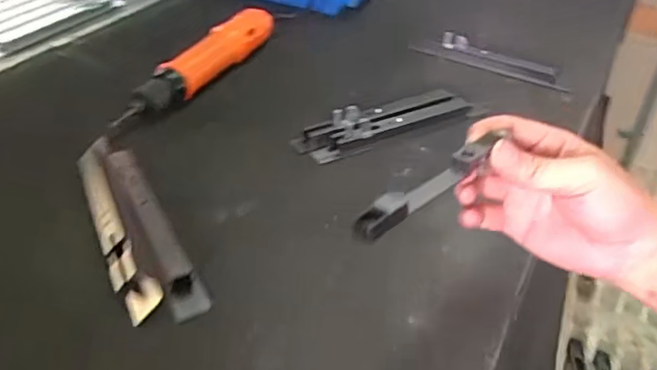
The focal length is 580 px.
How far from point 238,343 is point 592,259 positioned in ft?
0.802

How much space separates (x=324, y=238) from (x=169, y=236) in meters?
0.126

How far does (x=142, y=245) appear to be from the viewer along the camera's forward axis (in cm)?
43.6

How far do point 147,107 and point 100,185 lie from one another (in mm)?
122

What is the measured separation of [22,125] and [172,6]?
325 millimetres

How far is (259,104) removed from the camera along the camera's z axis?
640mm

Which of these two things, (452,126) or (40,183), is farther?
(452,126)

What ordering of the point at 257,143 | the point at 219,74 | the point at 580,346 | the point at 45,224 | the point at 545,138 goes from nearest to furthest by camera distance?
1. the point at 545,138
2. the point at 45,224
3. the point at 257,143
4. the point at 219,74
5. the point at 580,346

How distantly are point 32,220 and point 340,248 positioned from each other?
0.265m

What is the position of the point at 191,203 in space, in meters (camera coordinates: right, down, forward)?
(-0.118, 0.016, 0.504)

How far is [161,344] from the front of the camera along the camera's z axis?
15.68 inches

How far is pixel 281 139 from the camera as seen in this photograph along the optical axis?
0.594m

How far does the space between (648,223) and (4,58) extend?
0.681 meters

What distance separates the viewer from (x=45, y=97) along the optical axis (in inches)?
24.14

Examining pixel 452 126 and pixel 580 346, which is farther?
pixel 580 346

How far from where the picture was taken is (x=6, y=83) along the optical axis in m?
0.625

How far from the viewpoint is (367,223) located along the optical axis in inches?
12.39

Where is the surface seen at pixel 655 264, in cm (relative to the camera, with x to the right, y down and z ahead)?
(21.1, 5.1, 37.5)

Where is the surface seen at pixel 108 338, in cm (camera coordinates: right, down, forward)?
(-15.0, 10.5, 39.8)

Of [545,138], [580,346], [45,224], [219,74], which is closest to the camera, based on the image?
[545,138]

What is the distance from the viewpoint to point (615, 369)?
1033 mm

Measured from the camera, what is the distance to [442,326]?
0.412 metres

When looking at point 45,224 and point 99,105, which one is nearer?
point 45,224
